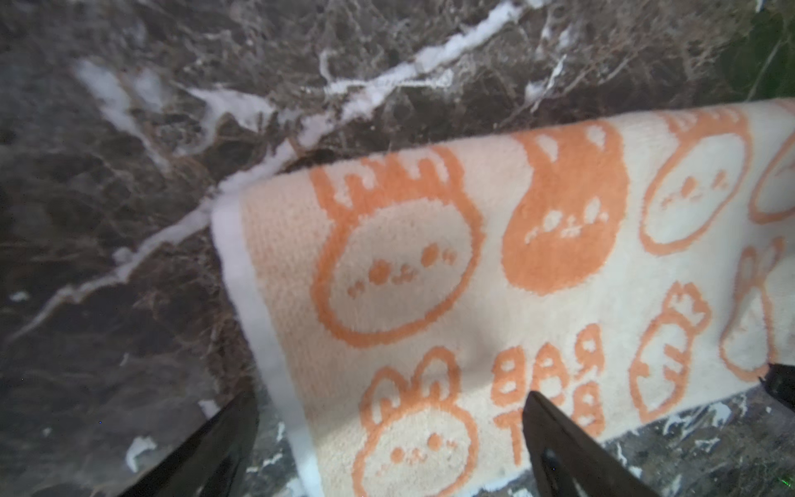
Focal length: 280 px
Is the towel at column 575, row 263 on the gripper's line, within 3 cm? (Y/N)
N
